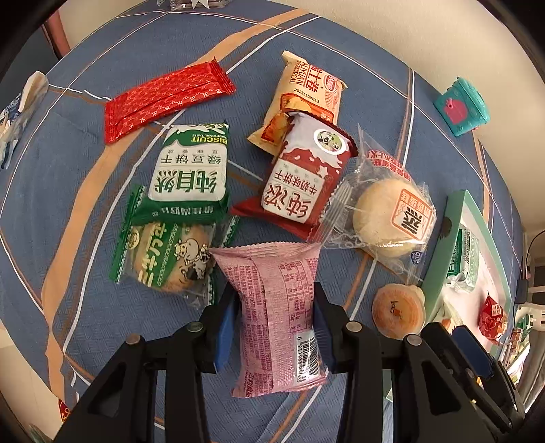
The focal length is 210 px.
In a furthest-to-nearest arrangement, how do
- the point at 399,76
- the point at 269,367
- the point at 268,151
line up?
the point at 399,76 → the point at 268,151 → the point at 269,367

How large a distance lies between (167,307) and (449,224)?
26.3 centimetres

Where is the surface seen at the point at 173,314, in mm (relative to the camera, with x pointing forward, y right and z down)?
(120, -65, 53)

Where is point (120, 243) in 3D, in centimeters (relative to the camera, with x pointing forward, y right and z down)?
(10.5, -9.4, 0.6)

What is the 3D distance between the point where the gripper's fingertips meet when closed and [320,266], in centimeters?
3.8

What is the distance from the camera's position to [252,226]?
0.453 ft

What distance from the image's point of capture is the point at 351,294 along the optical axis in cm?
14.4

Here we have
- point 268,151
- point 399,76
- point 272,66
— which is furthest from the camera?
point 399,76

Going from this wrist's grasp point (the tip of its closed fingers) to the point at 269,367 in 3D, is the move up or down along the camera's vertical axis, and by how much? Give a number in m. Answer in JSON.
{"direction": "down", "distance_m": 0.034}

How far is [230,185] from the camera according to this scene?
14.0 centimetres

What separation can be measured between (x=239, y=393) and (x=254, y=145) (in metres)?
0.169

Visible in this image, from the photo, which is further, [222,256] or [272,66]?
[272,66]

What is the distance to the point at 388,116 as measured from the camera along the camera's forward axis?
0.179 meters

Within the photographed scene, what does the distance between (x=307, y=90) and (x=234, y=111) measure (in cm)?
6.1

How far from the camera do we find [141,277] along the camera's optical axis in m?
0.102

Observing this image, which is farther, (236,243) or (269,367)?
(236,243)

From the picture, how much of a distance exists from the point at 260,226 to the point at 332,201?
0.049 m

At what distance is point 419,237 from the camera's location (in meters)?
0.108

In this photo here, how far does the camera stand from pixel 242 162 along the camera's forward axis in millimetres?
144

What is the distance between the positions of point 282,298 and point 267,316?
0.037 feet

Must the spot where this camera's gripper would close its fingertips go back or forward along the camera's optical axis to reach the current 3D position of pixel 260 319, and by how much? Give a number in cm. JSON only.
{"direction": "back", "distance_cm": 3.7}

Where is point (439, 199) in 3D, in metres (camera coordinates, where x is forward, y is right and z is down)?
(0.177, 0.189, -0.039)

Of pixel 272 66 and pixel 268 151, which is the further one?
pixel 272 66

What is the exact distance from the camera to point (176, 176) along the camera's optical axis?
0.312 ft

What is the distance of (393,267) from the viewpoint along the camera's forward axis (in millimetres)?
154

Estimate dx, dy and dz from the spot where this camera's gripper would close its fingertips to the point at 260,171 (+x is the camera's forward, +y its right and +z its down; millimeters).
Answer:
(15, -8, -79)

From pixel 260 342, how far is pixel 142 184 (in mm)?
131
